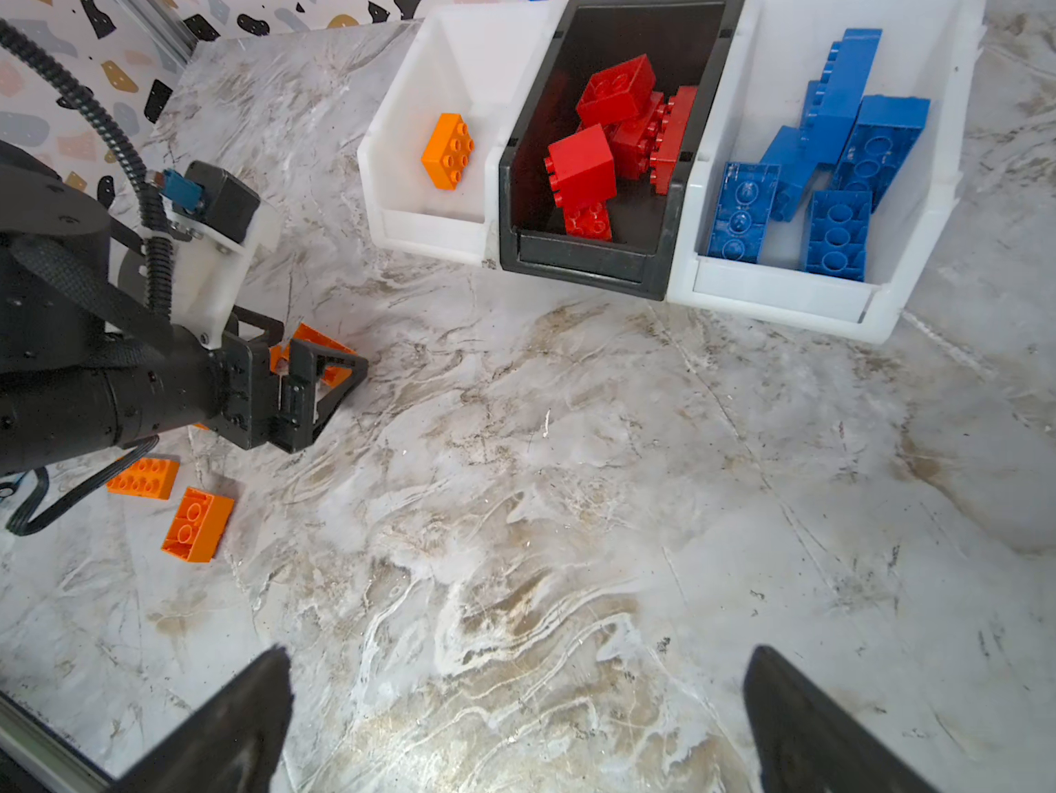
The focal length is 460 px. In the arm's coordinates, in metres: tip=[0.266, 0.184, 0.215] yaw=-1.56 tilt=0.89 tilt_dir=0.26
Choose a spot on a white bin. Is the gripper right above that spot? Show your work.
White bin: at (930, 29)
Where the gripper would land: (616, 631)
Error right in the picture ≈ 0.210 m
Error up in the picture ≈ 0.295 m
Picture right, in the arm's axes = (cos(yaw), sin(yaw)) = (cos(-1.56), sin(-1.56)) = (0.011, -1.000)
Picture up, in the arm's axes = (-sin(yaw), cos(yaw)) = (1.000, 0.011)
Move = error right × picture right + error up × picture up = 0.210 × (0.011, -1.000) + 0.295 × (1.000, 0.011) = (0.297, -0.207) m
New position = tip + move = (0.266, 0.184) + (0.297, -0.207) = (0.563, -0.023) m
Distance to move = √(0.297² + (-0.207)²) = 0.362 m
Lined up (within 0.02 m)? 0.362 ≥ 0.02, so no
